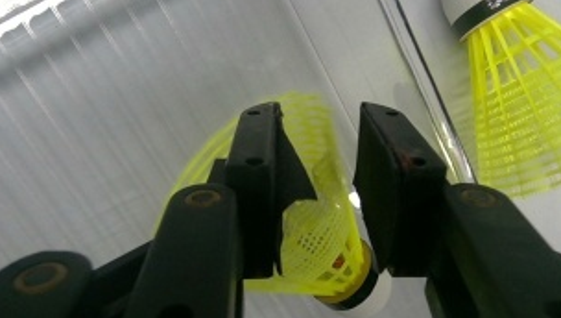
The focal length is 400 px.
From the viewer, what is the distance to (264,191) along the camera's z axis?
0.261 ft

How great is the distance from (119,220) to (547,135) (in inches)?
5.79

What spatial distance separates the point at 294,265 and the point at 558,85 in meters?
0.10

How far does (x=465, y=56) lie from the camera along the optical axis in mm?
155

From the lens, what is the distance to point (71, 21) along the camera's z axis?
0.14 meters

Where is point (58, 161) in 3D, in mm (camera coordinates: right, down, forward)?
(-78, 1, 143)

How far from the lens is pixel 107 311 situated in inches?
2.54

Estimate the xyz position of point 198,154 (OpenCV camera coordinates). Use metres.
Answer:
(-0.030, -0.002, 0.148)

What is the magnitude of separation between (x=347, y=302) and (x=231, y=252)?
2.87 inches

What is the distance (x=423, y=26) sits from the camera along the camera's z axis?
0.493ft

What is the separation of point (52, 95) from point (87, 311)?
103 mm

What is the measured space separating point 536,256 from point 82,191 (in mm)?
140

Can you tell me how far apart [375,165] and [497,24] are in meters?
0.08

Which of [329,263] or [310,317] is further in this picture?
[310,317]

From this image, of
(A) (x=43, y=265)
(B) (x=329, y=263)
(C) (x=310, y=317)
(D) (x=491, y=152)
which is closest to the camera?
(A) (x=43, y=265)

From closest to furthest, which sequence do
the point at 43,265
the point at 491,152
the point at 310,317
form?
the point at 43,265 → the point at 491,152 → the point at 310,317

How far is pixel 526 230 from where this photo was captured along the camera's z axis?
6.6 centimetres

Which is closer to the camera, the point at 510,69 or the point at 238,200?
the point at 238,200

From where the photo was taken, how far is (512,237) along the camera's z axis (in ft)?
0.21

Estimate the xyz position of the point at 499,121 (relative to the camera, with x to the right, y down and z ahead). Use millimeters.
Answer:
(74, -13, 131)

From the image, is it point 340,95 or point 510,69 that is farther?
point 340,95

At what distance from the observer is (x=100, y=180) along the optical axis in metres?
0.15

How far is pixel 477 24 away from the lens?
13.1 cm
